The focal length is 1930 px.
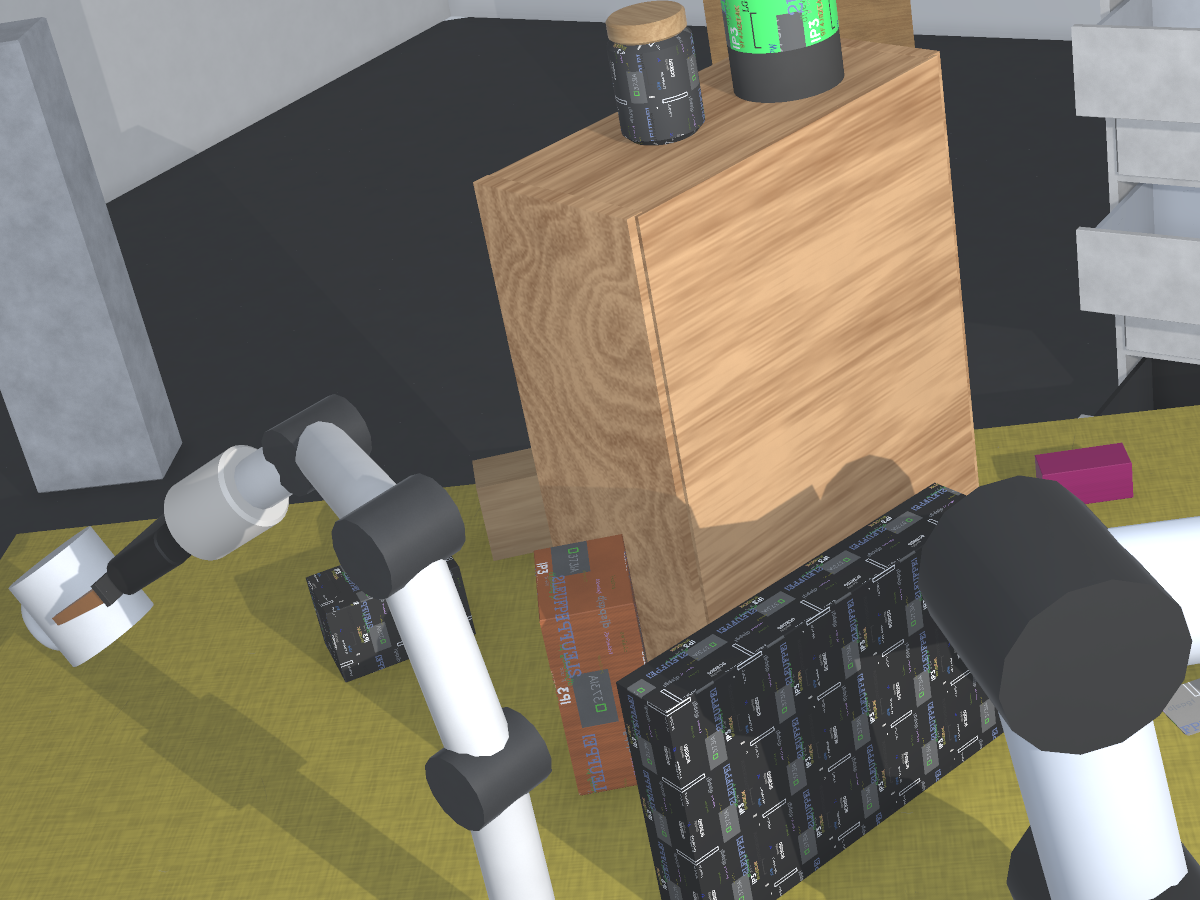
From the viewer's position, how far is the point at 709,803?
1.249 metres

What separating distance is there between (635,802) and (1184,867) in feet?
1.556

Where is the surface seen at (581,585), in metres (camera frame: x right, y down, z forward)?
(-0.014, 0.099, 1.409)

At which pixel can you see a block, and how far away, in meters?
(1090,472), 1.671 meters

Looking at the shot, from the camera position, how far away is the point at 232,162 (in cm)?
513.6

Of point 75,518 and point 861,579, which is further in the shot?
point 75,518

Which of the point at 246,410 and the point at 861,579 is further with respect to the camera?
the point at 246,410

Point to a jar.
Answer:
(654, 73)

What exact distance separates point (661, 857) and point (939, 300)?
21.94 inches

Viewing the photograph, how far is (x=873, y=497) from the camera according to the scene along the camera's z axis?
5.273 ft

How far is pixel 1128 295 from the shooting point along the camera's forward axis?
110.84 inches

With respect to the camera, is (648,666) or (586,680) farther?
(586,680)

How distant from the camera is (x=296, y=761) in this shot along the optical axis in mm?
1561

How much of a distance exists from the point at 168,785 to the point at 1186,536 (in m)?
0.887

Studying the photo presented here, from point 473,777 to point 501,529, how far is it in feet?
1.996

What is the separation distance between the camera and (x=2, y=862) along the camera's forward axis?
151.3 cm

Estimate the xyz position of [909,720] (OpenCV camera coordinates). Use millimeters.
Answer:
(218, 191, 1357)

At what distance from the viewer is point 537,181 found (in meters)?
1.429

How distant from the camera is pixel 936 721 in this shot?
1377mm
